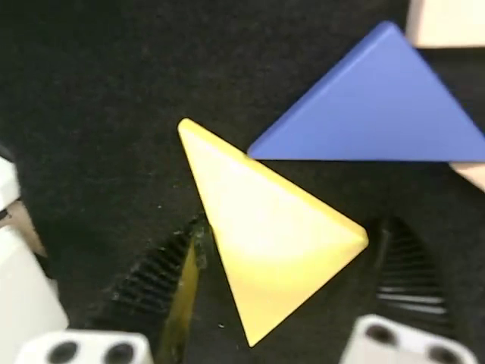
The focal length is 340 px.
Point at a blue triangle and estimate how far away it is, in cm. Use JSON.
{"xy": [381, 106], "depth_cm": 9.0}
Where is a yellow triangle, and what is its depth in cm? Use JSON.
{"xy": [283, 242], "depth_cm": 11.7}
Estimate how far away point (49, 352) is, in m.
0.070
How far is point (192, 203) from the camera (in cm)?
12.2
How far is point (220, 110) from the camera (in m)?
0.105
